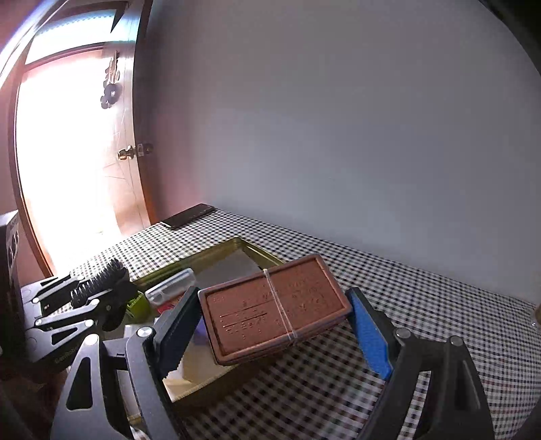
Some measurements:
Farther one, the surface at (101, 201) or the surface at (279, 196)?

The surface at (101, 201)

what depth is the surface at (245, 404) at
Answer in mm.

Around 151 millimetres

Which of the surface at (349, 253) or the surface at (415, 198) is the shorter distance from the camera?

The surface at (415, 198)

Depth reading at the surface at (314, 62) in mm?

Around 298 millimetres

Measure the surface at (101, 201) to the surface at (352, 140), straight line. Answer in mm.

Around 1616 millimetres

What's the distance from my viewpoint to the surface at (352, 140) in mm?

Around 333 millimetres

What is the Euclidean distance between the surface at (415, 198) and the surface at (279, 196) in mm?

Around 298 millimetres

